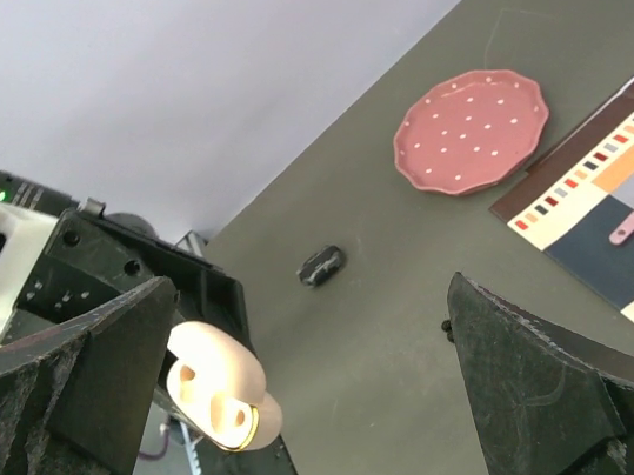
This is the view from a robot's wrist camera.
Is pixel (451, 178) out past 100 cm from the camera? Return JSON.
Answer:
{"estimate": false}
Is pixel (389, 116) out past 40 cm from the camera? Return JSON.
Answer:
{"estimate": true}
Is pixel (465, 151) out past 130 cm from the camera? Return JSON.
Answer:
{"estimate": false}
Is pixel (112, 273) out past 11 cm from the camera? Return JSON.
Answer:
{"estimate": true}
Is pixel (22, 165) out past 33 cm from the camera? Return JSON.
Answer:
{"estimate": true}
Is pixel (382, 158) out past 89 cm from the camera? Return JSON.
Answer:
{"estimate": false}
